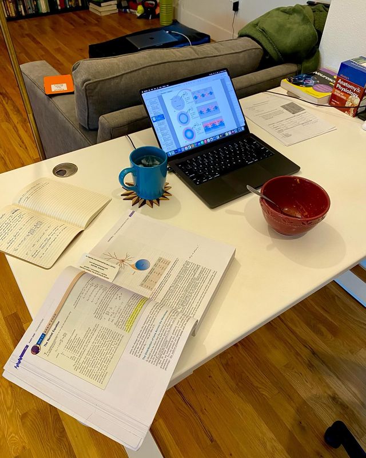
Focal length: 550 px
Prompt: Can you measure the red ceramic bowl located at (294, 204) to the open textbook located at (120, 326) in m?
Response: Approx. 0.5 metres

Prompt: The open laptop located at (211, 137), length end to end in m?
Response: Approx. 0.3 metres

Prompt: Would a ruler show the red ceramic bowl as wider than 0.063 metres? Write 1 for yes and 0 for no.
Response: 1

